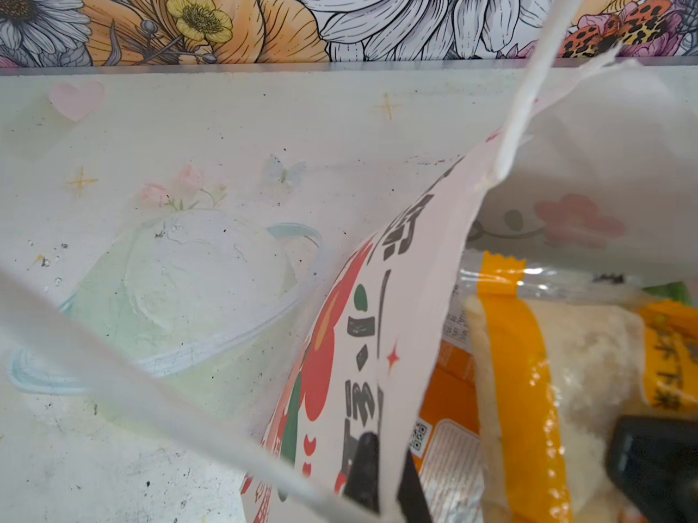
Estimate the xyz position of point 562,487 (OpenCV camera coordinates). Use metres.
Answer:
(0.061, 0.060, 0.101)

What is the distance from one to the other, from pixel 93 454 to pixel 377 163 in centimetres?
35.4

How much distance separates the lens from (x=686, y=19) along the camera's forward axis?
0.45m

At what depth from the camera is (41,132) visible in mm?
400

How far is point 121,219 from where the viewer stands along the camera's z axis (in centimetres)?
37.8

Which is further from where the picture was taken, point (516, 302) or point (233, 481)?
point (233, 481)

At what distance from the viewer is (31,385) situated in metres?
0.34

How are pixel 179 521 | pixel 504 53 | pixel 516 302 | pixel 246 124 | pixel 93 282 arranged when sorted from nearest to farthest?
pixel 516 302 → pixel 179 521 → pixel 93 282 → pixel 246 124 → pixel 504 53

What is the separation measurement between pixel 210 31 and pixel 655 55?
63.1cm

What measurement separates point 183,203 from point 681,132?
1.278ft

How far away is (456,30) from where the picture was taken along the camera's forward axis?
1.426 feet

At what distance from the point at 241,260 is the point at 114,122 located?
0.20 metres

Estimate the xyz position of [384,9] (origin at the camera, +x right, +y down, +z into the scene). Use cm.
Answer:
(4.1, -26.7, 40.3)

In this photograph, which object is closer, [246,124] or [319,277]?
[319,277]

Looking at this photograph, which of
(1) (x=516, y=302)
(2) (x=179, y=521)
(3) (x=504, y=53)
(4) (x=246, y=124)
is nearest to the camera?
(1) (x=516, y=302)

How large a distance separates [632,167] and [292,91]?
38.2cm

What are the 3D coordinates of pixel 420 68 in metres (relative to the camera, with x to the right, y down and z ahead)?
(0.094, -0.235, 0.460)

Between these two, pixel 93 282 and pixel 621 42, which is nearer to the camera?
pixel 93 282

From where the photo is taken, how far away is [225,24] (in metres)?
0.41

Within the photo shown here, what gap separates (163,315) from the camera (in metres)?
0.35

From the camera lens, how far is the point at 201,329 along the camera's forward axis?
35.3 centimetres

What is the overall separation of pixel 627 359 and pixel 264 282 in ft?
1.01

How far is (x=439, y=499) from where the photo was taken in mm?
122
